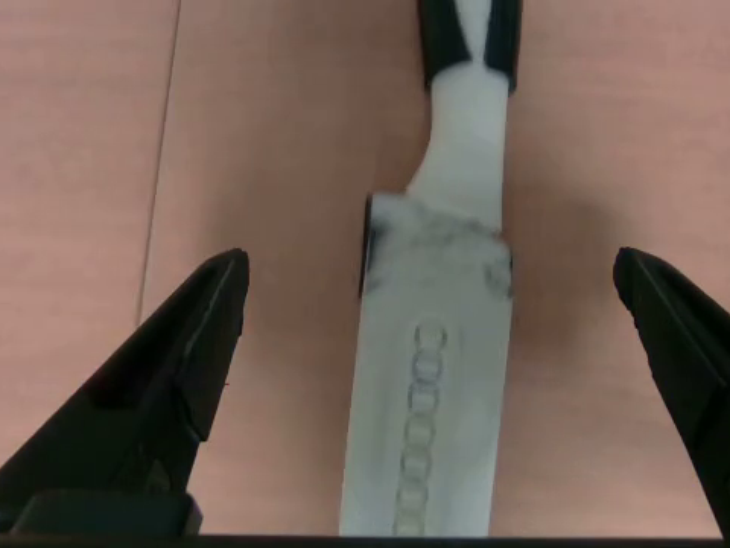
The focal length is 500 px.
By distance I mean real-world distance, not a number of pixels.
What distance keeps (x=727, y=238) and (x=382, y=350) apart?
0.11 metres

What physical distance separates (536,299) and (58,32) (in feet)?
0.58

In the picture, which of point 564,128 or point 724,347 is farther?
point 564,128

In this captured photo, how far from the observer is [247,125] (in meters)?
0.16

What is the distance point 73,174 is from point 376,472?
13.2 cm

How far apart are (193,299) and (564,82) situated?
0.417ft

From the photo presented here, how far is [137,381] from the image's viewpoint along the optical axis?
0.284ft

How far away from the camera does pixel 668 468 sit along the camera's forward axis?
0.453 feet

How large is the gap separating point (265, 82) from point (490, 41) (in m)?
0.07

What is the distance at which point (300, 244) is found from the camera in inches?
6.07

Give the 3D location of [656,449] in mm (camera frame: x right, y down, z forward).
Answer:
(85, 51, 139)

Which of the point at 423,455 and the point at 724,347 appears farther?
the point at 423,455

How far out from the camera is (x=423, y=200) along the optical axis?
137 millimetres

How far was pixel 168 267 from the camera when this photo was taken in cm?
15.7

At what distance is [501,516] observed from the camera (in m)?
0.14

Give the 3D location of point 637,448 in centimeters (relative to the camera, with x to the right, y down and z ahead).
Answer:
(8.0, 5.1, 13.9)

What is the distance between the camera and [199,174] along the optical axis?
6.28 inches

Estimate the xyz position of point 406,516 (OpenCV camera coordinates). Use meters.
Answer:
(0.011, 0.064, 0.131)

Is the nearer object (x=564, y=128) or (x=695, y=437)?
(x=695, y=437)

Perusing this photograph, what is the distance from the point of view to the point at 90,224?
0.528ft

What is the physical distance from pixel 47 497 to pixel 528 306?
0.12 metres
